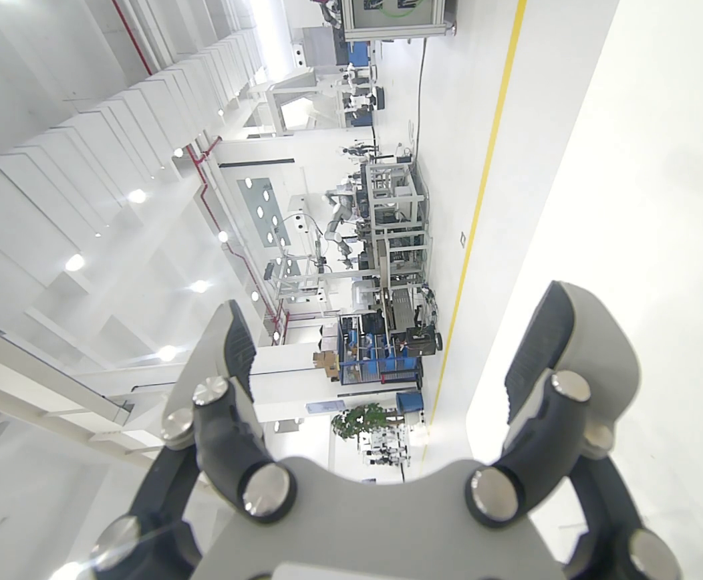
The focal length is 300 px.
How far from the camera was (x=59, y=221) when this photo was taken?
11.883 ft

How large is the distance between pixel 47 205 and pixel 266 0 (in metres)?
6.188

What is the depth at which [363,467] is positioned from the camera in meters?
7.349

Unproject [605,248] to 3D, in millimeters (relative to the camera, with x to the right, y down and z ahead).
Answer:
(252, -41, 266)

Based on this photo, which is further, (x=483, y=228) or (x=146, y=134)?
(x=146, y=134)

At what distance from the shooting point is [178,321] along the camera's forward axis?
242.17 inches

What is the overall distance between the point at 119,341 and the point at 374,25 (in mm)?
5688

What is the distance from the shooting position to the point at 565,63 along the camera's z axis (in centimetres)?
116.5

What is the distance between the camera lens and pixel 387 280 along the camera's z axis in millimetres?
4604

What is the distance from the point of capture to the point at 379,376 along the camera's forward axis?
6223mm

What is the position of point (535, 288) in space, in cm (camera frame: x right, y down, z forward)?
(26.6, -0.3, 39.9)

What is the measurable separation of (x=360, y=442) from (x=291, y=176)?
673.4 centimetres

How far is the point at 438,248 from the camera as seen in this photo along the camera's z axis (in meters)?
3.667

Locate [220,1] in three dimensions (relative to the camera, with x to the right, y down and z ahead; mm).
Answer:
(-2689, -6076, 6406)

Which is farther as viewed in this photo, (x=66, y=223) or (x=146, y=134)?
(x=146, y=134)

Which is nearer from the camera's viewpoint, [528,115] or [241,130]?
[528,115]

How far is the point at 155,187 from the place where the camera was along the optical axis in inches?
230.19

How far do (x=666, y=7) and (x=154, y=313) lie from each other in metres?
6.754

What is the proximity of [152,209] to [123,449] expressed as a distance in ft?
12.885

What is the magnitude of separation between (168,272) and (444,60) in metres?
5.800

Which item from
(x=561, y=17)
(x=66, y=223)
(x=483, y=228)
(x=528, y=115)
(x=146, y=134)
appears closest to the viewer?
(x=561, y=17)

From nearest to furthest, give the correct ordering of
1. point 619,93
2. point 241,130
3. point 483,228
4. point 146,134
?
point 619,93, point 483,228, point 146,134, point 241,130

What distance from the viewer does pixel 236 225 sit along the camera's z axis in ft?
25.285
